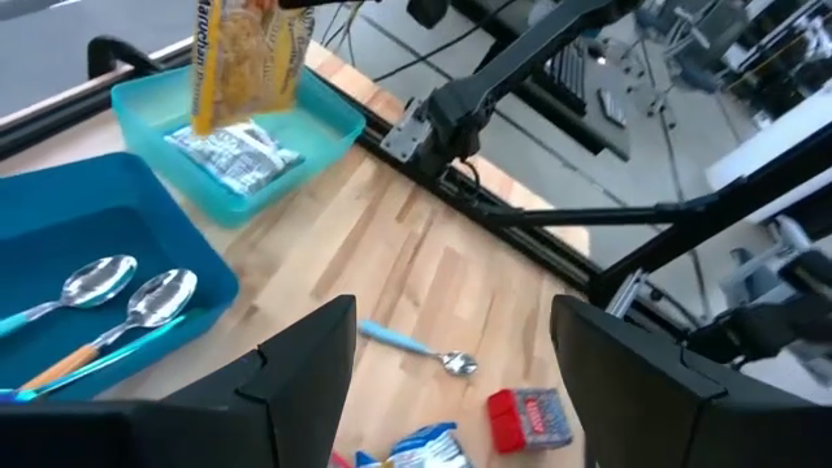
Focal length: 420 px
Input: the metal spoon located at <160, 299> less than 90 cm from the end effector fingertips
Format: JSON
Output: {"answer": true}
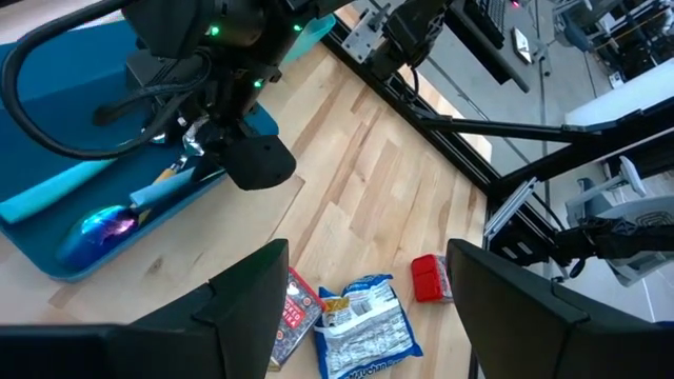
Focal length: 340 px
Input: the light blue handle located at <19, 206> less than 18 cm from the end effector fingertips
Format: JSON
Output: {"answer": false}
